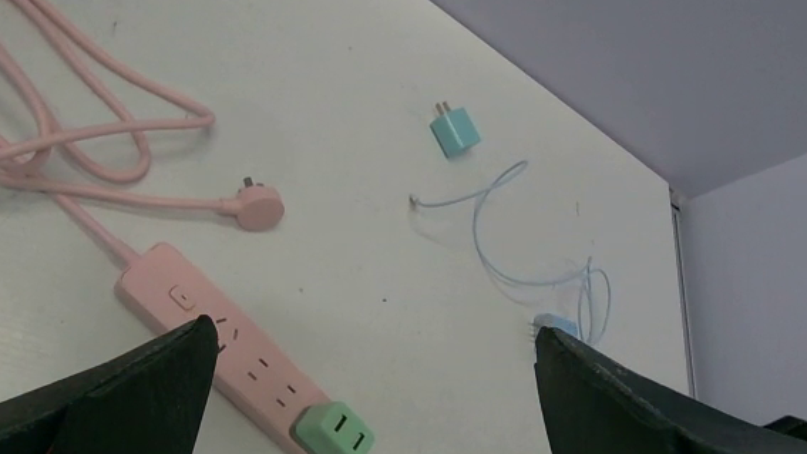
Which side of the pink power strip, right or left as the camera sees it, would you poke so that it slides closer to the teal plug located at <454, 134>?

Left.

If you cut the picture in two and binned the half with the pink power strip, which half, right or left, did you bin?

Left.

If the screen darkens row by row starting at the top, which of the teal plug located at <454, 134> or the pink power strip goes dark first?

The teal plug.

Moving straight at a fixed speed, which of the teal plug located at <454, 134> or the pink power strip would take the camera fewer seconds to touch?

The pink power strip.

